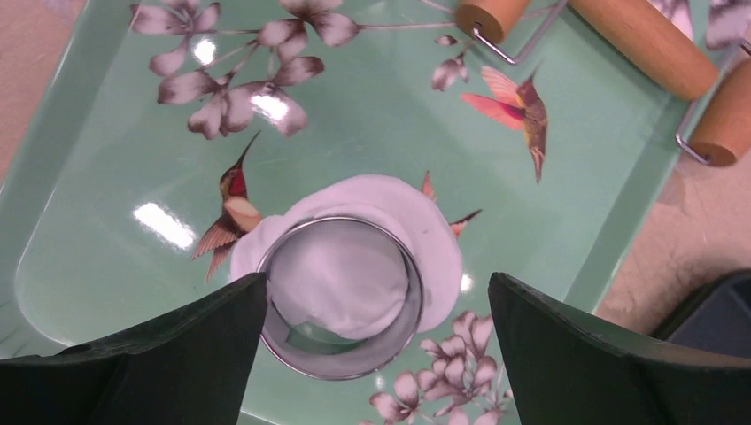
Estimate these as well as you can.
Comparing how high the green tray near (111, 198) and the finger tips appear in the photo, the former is higher.
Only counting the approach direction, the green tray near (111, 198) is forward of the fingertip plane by 6.1 cm.
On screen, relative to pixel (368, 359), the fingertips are higher.
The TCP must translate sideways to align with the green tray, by 14.0 cm left.
